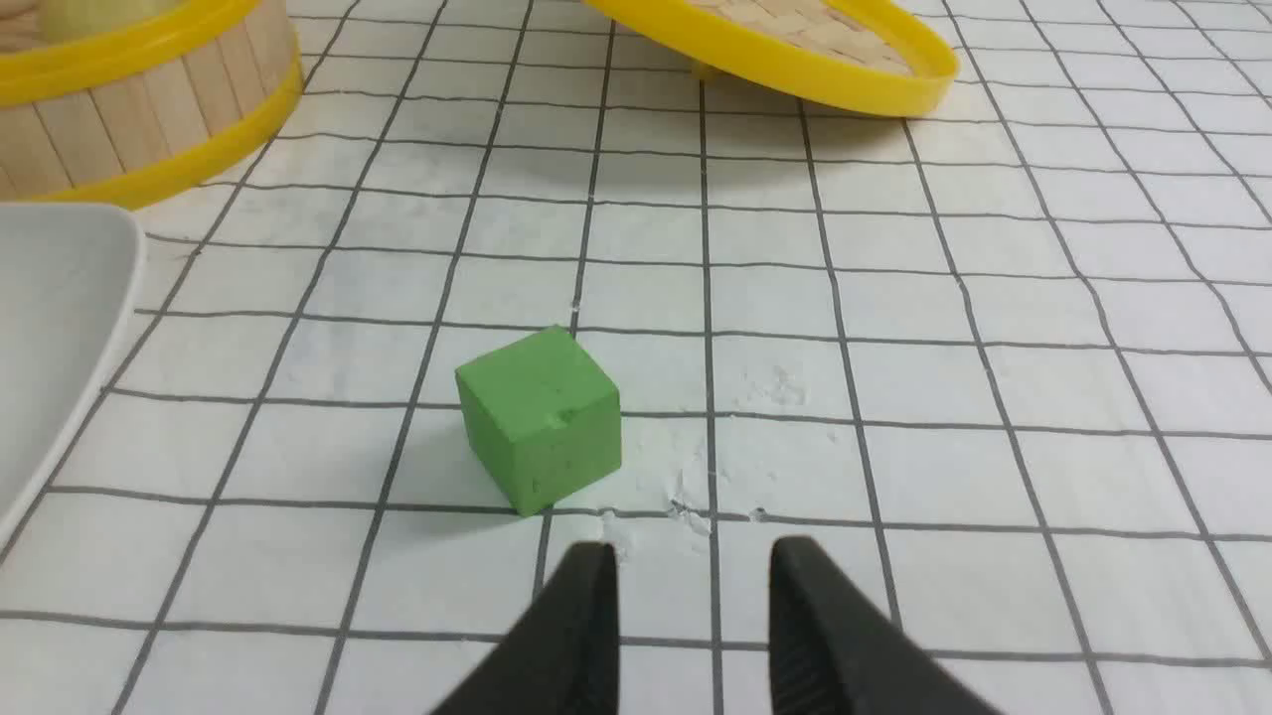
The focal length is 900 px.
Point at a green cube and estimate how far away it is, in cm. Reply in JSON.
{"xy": [541, 416], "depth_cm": 24.3}
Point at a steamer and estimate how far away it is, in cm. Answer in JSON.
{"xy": [120, 110], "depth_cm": 34.7}
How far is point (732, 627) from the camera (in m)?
0.238
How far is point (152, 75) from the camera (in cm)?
35.0
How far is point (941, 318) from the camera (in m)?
0.331
